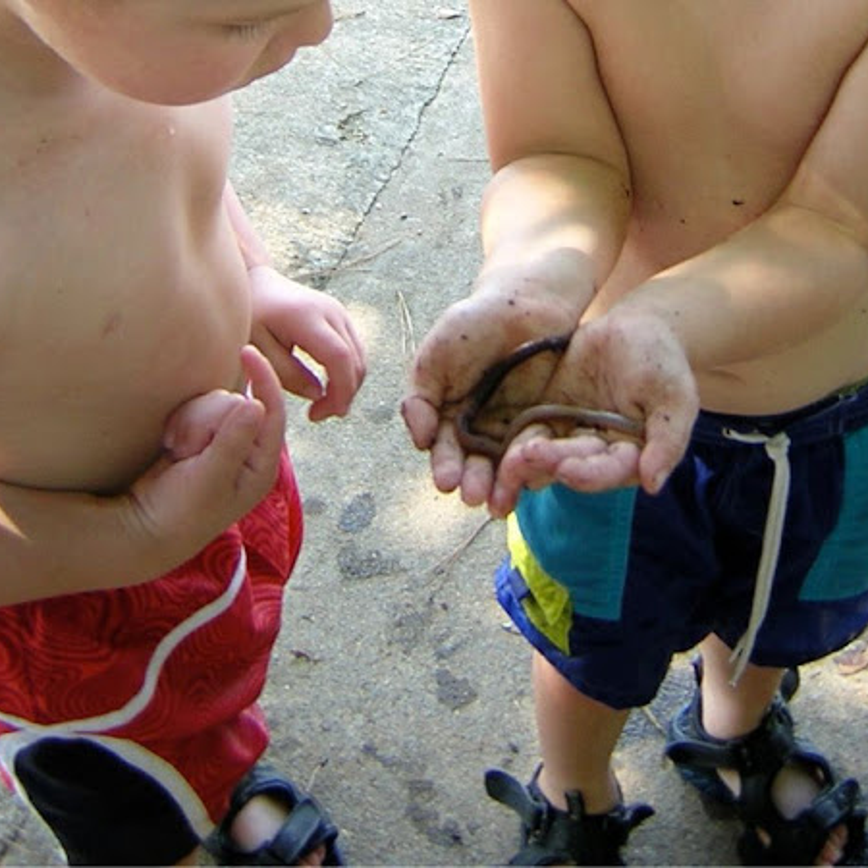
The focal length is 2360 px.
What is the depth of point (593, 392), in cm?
119.5
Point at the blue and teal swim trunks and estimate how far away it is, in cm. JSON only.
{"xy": [724, 544], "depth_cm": 140.0}
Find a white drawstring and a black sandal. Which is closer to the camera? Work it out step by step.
White drawstring: pixel (766, 542), depth ≈ 136.3 cm
Black sandal: pixel (564, 824), depth ≈ 152.5 cm
Depths: 136.3 < 152.5
Closer: white drawstring
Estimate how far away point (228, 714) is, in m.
1.39
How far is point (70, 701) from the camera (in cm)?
131.4
